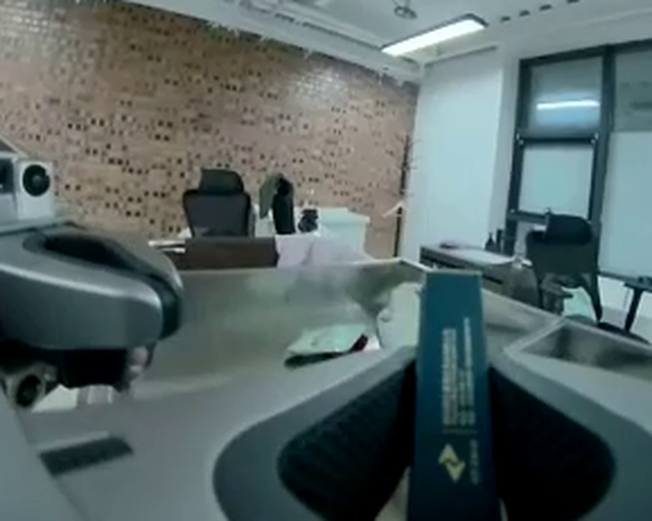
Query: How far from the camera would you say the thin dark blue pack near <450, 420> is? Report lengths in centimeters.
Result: 8.4cm from the camera.
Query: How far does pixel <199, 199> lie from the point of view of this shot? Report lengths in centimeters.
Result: Estimated at 264.1cm.
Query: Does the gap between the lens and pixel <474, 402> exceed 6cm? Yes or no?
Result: Yes.
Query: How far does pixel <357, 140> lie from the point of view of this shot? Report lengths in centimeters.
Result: It's about 397.1cm away.
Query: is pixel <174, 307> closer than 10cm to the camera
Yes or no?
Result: No.
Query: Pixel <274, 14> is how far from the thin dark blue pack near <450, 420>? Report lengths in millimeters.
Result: I get 3917mm.
